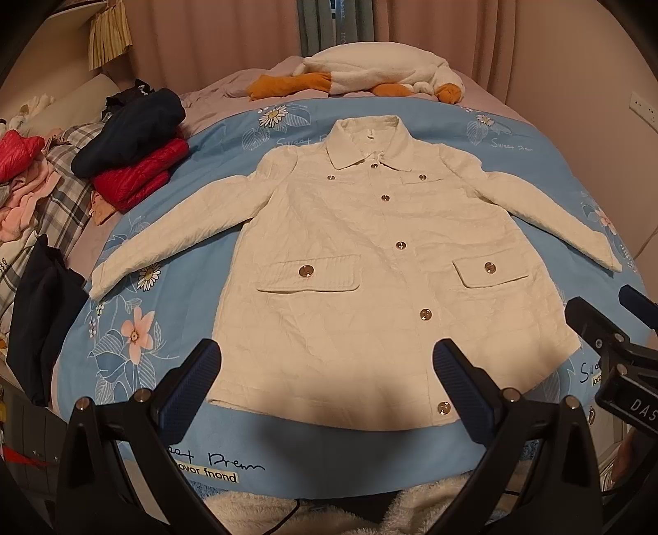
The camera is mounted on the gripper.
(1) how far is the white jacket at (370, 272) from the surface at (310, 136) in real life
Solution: 41 centimetres
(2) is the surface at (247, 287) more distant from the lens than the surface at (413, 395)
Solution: yes
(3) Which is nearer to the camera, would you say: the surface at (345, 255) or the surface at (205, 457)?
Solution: The surface at (205, 457) is in front.
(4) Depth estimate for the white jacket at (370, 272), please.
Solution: It's roughly 31 centimetres from the lens.
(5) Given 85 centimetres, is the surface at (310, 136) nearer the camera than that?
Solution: yes
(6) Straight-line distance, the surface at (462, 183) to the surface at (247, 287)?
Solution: It's about 42 centimetres.
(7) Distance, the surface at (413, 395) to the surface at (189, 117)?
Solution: They're about 92 centimetres apart.
